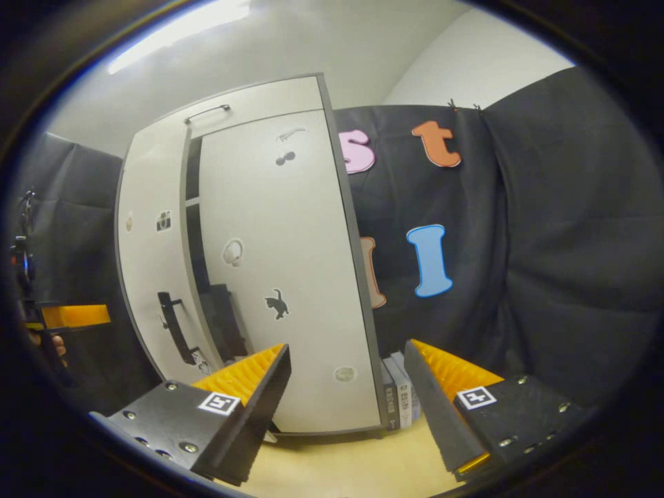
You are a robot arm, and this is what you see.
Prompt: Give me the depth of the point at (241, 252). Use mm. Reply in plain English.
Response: The camera is 361 mm from the point at (241, 252).

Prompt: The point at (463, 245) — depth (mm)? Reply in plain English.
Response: It's 789 mm away.

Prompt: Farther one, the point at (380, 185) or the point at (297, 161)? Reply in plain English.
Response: The farther one is the point at (380, 185).

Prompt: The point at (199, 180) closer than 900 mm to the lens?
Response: yes

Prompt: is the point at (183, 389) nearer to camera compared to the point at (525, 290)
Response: yes

